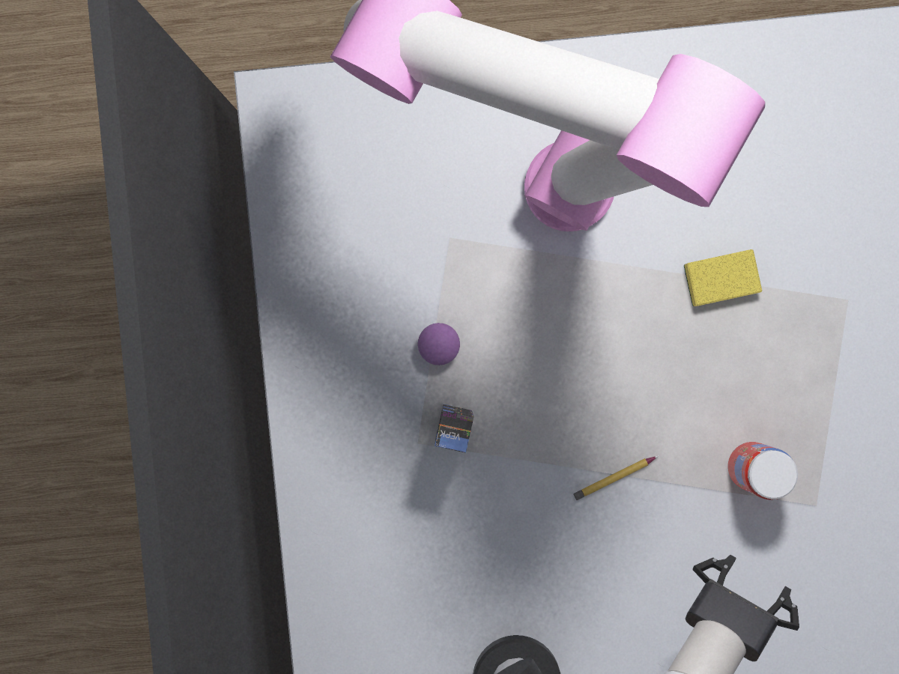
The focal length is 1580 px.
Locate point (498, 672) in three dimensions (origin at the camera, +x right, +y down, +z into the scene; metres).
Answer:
(0.064, 0.439, 2.070)

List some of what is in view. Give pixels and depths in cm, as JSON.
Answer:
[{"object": "pen", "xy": [613, 478], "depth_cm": 212.6}, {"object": "box", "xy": [454, 428], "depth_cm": 195.0}]

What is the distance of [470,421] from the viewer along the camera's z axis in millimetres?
1950

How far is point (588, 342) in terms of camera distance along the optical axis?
7.014 feet

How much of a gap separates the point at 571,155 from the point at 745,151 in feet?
1.276

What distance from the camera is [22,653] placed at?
2.781 meters

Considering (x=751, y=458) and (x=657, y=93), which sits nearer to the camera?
(x=657, y=93)

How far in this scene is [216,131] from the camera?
88.93 inches

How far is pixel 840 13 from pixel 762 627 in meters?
0.853

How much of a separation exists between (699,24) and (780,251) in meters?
0.778

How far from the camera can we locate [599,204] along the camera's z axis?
202.7 centimetres

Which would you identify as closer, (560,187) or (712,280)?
(560,187)

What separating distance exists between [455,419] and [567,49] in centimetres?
55.0

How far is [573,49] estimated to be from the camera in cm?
214.2

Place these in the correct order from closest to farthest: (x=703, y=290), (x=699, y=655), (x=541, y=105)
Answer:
1. (x=541, y=105)
2. (x=699, y=655)
3. (x=703, y=290)

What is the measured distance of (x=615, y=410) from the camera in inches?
84.15

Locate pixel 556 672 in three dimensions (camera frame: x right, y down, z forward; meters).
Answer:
(0.142, 0.446, 2.103)

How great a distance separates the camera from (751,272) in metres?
2.104
